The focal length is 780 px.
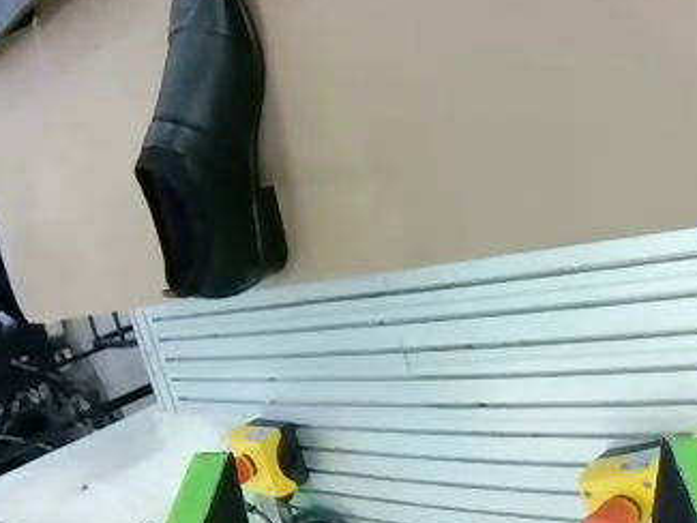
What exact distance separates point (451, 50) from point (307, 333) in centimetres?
46.1

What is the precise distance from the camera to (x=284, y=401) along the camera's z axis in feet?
3.072

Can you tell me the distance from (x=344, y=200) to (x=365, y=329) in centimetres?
25.6

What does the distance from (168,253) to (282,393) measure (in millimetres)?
388

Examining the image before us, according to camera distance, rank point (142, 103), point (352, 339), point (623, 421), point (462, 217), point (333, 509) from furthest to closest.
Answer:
point (333, 509)
point (352, 339)
point (142, 103)
point (623, 421)
point (462, 217)

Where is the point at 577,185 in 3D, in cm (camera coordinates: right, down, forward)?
(13.4, -4.4, 43.9)

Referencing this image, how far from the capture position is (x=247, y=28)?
57.6cm

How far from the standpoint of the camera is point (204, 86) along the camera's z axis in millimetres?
567

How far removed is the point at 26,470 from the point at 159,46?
32.87 inches

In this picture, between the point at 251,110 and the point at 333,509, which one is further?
the point at 333,509

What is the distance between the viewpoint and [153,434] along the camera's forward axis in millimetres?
1191

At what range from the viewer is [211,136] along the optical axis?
1.845ft

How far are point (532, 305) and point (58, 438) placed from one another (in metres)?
3.489

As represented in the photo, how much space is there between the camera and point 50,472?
1.165 m

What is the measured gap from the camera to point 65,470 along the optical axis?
1163mm

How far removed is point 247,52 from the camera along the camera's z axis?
0.574m

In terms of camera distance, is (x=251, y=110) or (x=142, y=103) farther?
(x=142, y=103)

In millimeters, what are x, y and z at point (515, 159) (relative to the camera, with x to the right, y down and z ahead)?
(101, -62, 462)

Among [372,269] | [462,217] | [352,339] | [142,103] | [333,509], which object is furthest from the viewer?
[333,509]

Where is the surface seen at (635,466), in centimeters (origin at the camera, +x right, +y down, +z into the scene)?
(22.5, 16.5, 57.2)

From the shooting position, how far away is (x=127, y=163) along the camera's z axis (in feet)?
2.500

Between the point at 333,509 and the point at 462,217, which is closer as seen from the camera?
the point at 462,217

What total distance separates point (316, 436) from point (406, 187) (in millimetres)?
470
